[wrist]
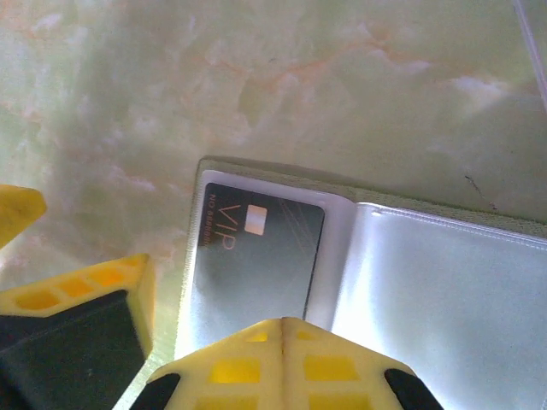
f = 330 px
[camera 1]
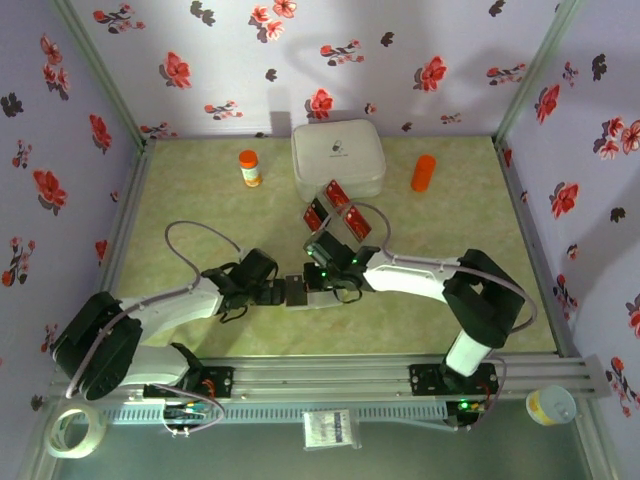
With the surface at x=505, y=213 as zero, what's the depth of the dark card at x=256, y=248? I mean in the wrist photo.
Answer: about 0.026 metres
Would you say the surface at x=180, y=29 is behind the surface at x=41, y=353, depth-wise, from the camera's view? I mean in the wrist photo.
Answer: yes
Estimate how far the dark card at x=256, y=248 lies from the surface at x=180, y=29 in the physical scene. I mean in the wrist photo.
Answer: about 0.111 metres
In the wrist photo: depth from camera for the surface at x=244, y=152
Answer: about 0.147 metres
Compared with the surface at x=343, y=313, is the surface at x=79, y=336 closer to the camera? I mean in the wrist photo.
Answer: yes
